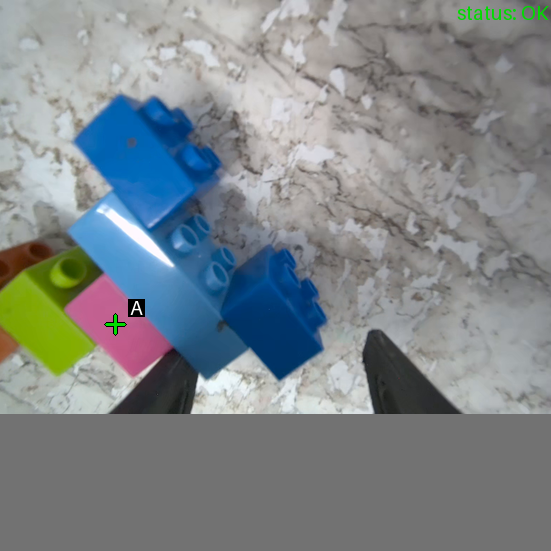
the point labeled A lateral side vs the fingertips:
left
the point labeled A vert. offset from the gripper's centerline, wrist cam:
up 2.5 cm
